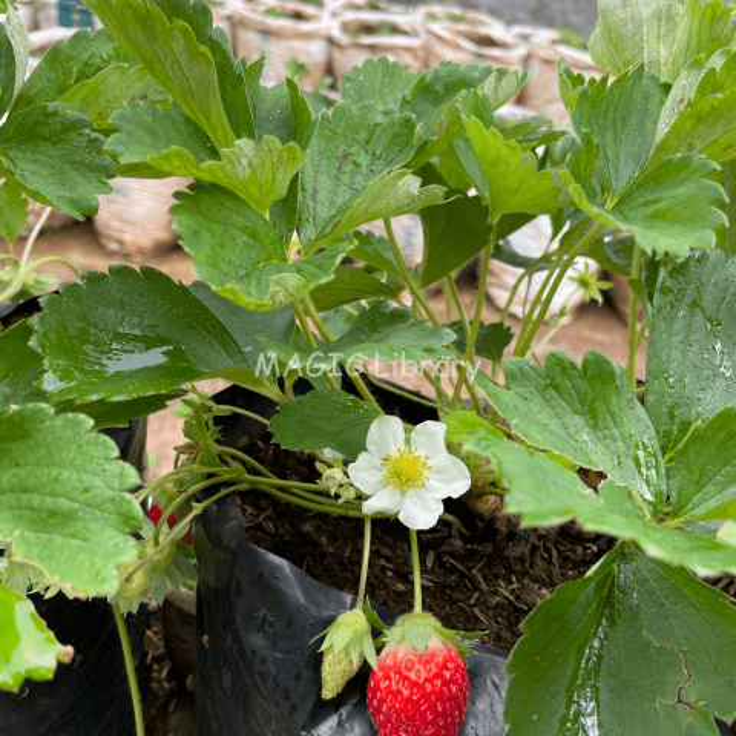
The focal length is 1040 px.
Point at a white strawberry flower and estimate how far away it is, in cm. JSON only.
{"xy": [408, 473], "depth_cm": 25.8}
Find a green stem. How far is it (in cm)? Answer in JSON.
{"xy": [634, 319], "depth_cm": 31.0}
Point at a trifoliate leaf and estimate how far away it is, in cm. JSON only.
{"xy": [146, 336], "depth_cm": 25.3}
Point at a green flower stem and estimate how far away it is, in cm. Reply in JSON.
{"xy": [474, 330], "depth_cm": 28.7}
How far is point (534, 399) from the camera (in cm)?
23.2
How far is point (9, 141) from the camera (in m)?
0.263
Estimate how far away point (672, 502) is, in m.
0.230
